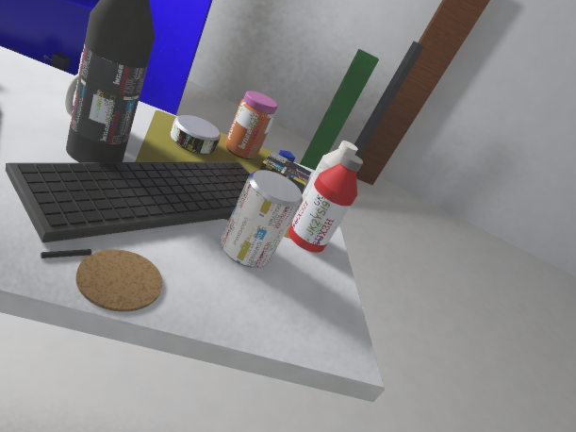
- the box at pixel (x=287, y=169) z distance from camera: 777 millimetres
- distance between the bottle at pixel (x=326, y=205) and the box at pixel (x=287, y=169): 209 millimetres
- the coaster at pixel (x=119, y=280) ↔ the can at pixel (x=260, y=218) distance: 170 millimetres
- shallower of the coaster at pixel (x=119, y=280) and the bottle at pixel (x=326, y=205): the coaster
